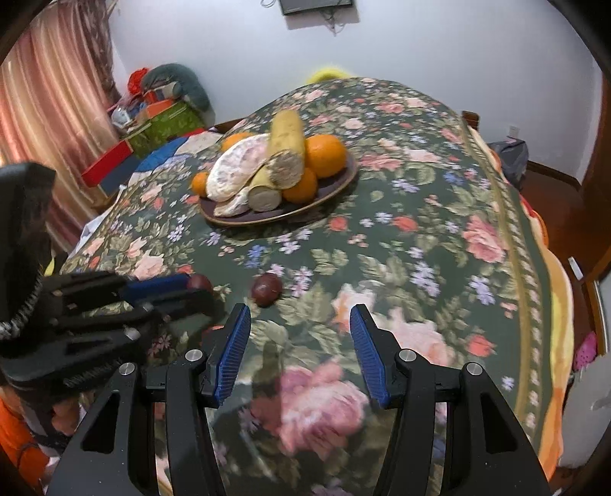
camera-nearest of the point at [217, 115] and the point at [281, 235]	the point at [281, 235]
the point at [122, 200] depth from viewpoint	40 centimetres
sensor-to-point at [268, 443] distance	10 centimetres
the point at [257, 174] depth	24 centimetres
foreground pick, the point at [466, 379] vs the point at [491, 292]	the point at [466, 379]
